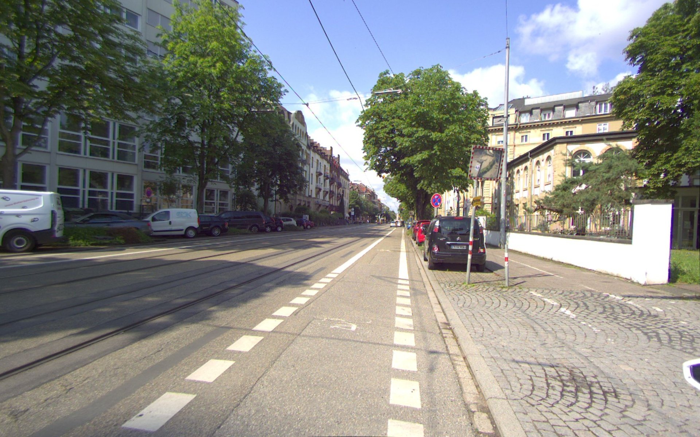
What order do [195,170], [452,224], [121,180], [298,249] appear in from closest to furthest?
[452,224]
[298,249]
[121,180]
[195,170]

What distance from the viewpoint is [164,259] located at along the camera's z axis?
9233 mm

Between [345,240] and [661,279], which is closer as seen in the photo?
[661,279]

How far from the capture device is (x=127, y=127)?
24389 mm

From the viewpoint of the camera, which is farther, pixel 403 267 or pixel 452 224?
pixel 452 224

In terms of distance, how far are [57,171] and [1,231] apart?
16515 millimetres

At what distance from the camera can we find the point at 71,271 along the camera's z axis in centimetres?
731

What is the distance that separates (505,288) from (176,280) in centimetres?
654

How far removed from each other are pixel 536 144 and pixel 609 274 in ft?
87.5

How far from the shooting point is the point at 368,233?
76.6 ft

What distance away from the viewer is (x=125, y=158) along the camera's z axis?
2770 centimetres

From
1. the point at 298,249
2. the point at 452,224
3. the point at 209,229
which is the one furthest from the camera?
the point at 209,229

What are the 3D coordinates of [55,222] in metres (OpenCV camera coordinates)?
(-9.64, 0.03, 11.66)

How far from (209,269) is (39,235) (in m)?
7.62

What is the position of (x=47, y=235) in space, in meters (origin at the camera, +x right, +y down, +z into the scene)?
(-9.86, 0.45, 11.58)

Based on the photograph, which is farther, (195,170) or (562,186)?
(195,170)

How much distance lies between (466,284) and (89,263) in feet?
28.1

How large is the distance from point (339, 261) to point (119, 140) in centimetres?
2540

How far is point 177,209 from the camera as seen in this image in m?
20.5

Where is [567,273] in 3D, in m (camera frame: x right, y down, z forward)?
(5.39, 1.26, 8.99)

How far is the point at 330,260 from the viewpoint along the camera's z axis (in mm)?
10072

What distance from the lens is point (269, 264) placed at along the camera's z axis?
9.09 m

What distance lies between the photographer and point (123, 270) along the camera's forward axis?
24.8ft
